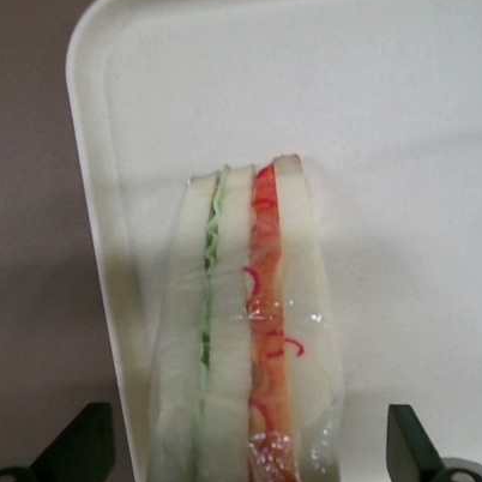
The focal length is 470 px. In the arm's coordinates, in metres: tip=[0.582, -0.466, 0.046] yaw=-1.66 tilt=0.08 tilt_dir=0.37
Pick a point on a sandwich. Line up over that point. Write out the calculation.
Sandwich: at (243, 365)
Where the gripper would land: (254, 410)
Error right in the image ≈ 0.001 m
Error up in the image ≈ 0.026 m
Image right, in the arm's axes = (cos(yaw), sin(yaw)) = (cos(-1.66), sin(-1.66)) = (-0.089, -0.996)
Image up, in the arm's axes = (-sin(yaw), cos(yaw)) = (0.996, -0.089)
Move = error right · image right + error up · image up = 0.001 · (-0.089, -0.996) + 0.026 · (0.996, -0.089) = (0.026, -0.003) m
Target = tip + move = (0.582, -0.466) + (0.026, -0.003) = (0.608, -0.469) m
Distance to move = √(0.026² + (-0.003)²) = 0.026 m
Lined up before the move (within 0.02 m)? 0.026 ≥ 0.02, so no
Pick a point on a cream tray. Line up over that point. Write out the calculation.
Cream tray: at (477, 148)
Where the gripper would land: (254, 410)
Error right in the image ≈ 0.091 m
Error up in the image ≈ 0.094 m
Image right, in the arm's axes = (cos(yaw), sin(yaw)) = (cos(-1.66), sin(-1.66)) = (-0.089, -0.996)
Image up, in the arm's axes = (-sin(yaw), cos(yaw)) = (0.996, -0.089)
Move = error right · image right + error up · image up = 0.091 · (-0.089, -0.996) + 0.094 · (0.996, -0.089) = (0.086, -0.099) m
Target = tip + move = (0.582, -0.466) + (0.086, -0.099) = (0.668, -0.565) m
Distance to move = √(0.086² + (-0.099)²) = 0.131 m
Lined up before the move (within 0.02 m)? 0.131 ≥ 0.02, so no
